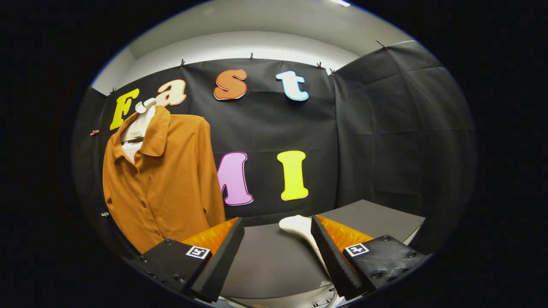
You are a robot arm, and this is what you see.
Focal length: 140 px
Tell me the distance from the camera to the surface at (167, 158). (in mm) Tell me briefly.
251 millimetres from the camera.

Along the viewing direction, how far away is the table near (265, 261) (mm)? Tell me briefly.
Looks like 230 millimetres.

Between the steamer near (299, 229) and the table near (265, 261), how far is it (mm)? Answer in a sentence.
It's about 121 millimetres.

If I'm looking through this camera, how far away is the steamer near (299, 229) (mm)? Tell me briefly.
Close to 295 millimetres.

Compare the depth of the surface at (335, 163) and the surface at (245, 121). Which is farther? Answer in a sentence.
It's the surface at (335, 163).

